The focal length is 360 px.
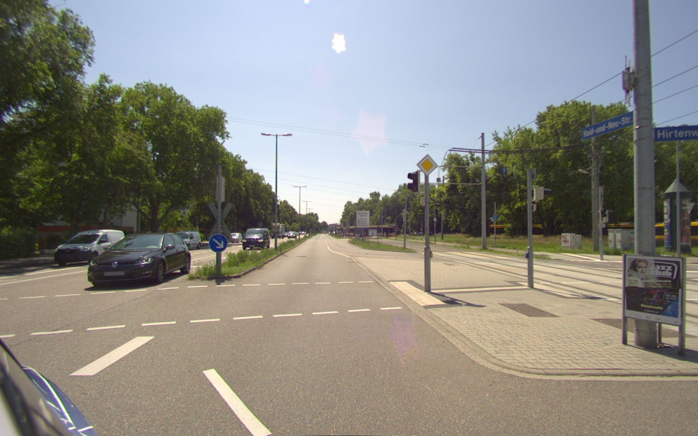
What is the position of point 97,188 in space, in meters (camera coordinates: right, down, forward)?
(-20.38, -2.25, 29.99)

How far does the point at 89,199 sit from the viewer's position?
28750mm

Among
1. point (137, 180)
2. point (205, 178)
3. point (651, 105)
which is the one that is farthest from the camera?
point (205, 178)

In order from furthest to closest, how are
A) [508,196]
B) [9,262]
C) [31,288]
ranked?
[508,196], [9,262], [31,288]

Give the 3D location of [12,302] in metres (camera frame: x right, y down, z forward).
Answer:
(-6.93, 1.74, 7.59)

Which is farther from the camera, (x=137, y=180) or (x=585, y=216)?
(x=585, y=216)

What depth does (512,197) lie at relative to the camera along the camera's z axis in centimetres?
5128

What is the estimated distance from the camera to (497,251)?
29.9 m

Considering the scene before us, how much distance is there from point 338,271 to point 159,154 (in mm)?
34216

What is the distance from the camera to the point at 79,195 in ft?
93.8

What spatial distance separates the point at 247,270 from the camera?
12.2 metres

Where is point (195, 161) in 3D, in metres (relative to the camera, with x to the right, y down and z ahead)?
(-19.97, -7.28, 48.75)

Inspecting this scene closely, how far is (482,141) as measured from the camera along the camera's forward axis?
3215cm

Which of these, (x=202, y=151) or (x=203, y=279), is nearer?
(x=203, y=279)

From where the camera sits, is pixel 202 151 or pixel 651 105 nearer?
pixel 651 105

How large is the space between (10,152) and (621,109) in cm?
2873

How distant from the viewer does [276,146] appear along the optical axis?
90.1 ft

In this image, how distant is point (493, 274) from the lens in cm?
1385

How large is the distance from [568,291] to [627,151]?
42.3 metres

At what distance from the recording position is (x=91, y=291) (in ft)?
29.0

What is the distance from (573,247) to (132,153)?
122ft

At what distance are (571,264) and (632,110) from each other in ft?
52.6

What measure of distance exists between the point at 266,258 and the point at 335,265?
3875 mm
